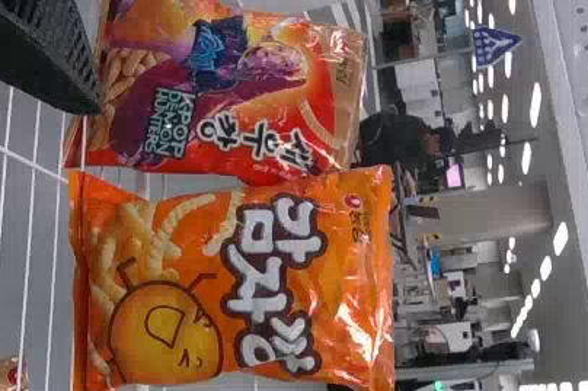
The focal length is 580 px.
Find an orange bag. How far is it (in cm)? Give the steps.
Location: (203, 285)
Endpoints: (74, 290), (391, 285)
Size in pixels = sqrt((391 - 74)^2 + (290 - 285)^2) = 317 px
Real size: about 21.9 cm
Depth = focal length * real size / size in pixels = 580 * 21.9 / 317 = 40.1 cm
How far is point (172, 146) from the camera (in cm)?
42.5
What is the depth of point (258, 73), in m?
0.443
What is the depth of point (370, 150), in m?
4.520
